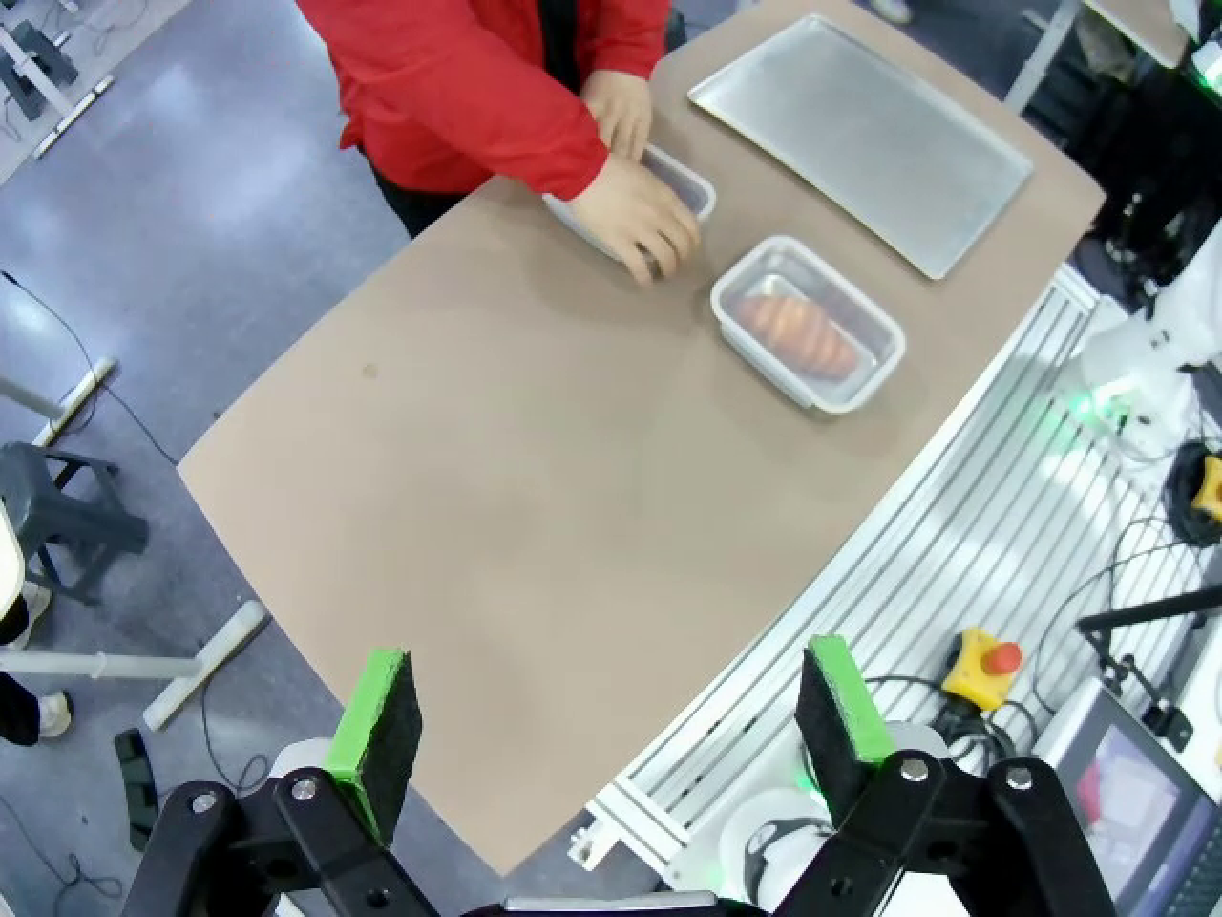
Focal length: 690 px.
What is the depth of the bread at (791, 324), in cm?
76.0
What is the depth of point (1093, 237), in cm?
182.5
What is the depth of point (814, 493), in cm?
69.2
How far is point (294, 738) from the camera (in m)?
1.49
